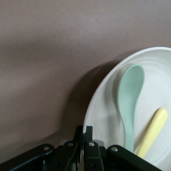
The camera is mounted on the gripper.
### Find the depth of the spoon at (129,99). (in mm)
Roughly 161mm from the viewpoint.

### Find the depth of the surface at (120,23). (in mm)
Roughly 183mm from the viewpoint.

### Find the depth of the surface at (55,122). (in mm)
Roughly 159mm from the viewpoint.

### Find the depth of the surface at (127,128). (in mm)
Roughly 164mm from the viewpoint.

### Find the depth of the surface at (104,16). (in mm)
Roughly 171mm from the viewpoint.

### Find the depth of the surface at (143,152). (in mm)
Roughly 182mm from the viewpoint.

